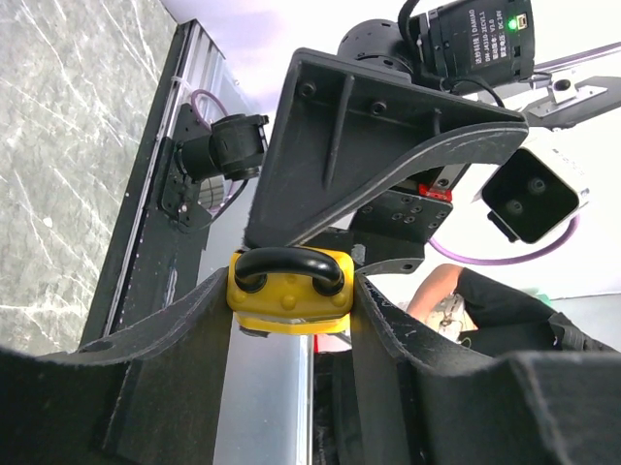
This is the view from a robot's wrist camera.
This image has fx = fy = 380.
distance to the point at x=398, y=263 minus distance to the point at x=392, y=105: 0.074 meters
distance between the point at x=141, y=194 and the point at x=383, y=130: 0.429 meters
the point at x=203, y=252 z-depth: 0.592 meters
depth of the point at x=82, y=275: 0.402 meters
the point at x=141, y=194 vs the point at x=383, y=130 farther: the point at x=141, y=194
